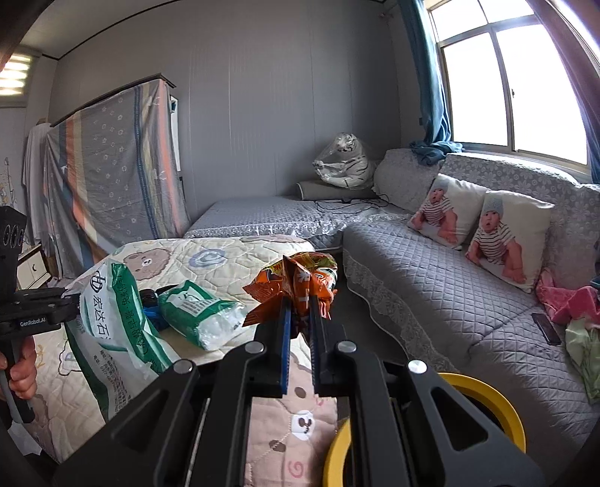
Which one is less deep in the scene, the spot at pixel (197, 167) or the orange foil snack packet at (300, 277)?
The orange foil snack packet at (300, 277).
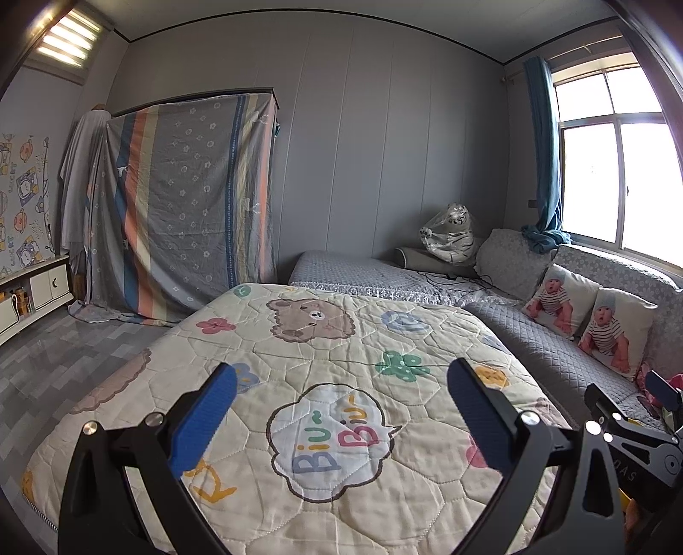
Which one is less deep in the scene, the sheet-draped wardrobe at (187, 200) or the spot at pixel (393, 262)?
The sheet-draped wardrobe at (187, 200).
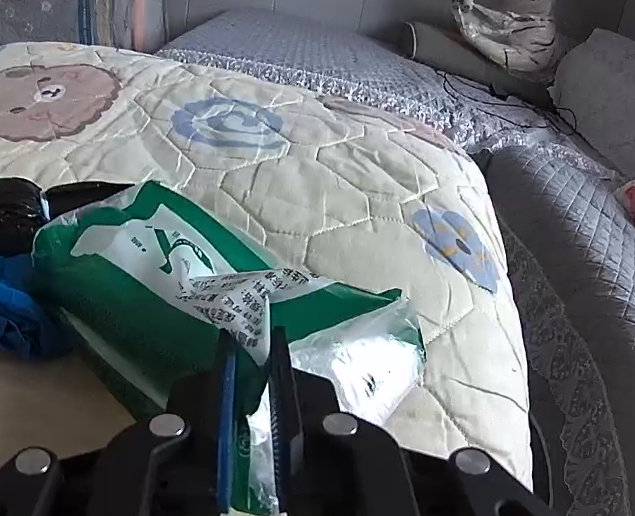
Which one is less deep in the scene, the spot at pixel (174, 34) or the spot at pixel (280, 199)?
The spot at pixel (280, 199).
